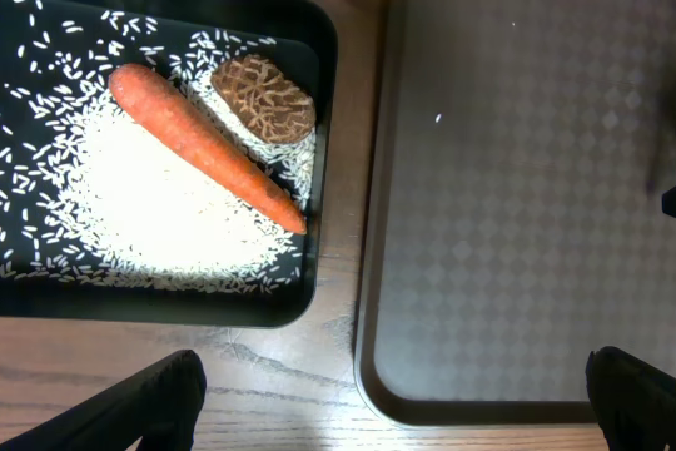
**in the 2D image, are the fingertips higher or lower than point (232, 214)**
Lower.

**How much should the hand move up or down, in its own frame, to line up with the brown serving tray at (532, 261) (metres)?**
0.083 metres down.

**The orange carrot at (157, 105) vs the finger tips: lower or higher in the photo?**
Higher.

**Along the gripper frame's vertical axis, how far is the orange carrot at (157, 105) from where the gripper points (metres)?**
0.034 metres up.

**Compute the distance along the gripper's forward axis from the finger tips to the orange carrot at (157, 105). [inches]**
6.2 inches.

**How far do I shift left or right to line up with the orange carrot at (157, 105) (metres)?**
0.132 metres left.

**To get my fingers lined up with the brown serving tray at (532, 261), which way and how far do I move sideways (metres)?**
0.100 metres right.

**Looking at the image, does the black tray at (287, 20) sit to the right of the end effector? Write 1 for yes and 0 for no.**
0

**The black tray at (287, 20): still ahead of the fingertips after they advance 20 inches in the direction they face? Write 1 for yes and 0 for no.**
0

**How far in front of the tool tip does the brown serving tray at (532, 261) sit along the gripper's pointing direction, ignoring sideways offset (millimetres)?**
188 millimetres.

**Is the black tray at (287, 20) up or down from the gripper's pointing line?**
Up.

